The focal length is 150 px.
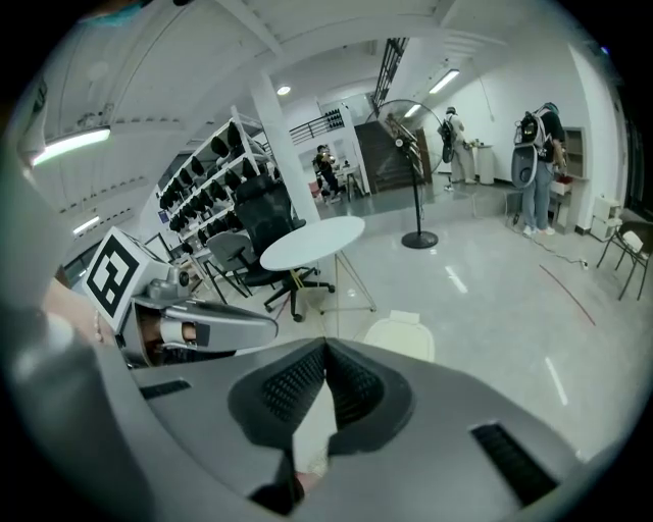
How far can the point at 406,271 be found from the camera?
1.268 meters

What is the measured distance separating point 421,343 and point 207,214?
2.680 meters

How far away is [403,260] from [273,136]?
2.056 m

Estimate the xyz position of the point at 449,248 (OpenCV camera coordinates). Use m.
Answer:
(1.213, -0.148, 1.333)

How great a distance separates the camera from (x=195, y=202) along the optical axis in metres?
1.523

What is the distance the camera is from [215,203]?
1757 mm

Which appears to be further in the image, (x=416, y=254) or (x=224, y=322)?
(x=416, y=254)

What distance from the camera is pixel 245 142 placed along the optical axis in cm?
116.5

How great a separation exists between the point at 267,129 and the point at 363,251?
1.900 m

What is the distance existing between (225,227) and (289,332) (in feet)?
5.120

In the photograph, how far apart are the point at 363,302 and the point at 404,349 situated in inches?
29.34

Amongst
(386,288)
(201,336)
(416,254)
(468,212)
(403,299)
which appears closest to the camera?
(201,336)

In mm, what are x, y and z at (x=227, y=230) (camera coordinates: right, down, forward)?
(-1322, -411, 1744)

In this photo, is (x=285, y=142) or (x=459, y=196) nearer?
(x=285, y=142)

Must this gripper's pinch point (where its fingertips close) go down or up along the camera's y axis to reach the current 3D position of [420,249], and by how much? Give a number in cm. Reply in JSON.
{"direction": "up", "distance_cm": 19.5}

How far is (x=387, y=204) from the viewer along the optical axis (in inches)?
88.86

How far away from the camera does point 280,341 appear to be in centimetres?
103.7

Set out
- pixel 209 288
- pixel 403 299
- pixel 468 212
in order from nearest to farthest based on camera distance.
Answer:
pixel 403 299, pixel 468 212, pixel 209 288

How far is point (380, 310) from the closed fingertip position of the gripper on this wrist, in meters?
1.025

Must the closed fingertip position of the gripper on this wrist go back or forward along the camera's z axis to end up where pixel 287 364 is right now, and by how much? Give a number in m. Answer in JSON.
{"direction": "back", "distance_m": 0.032}

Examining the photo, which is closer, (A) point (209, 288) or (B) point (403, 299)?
(B) point (403, 299)

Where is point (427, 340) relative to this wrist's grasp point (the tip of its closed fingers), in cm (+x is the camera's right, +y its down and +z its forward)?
(29.8, 17.9, 28.3)

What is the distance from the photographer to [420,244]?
1499 millimetres

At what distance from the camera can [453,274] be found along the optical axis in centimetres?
104.5

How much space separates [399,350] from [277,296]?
3.864 ft

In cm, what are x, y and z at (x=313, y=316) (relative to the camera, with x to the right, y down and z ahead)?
(-12.6, 42.0, 116.0)

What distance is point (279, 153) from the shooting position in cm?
159.6
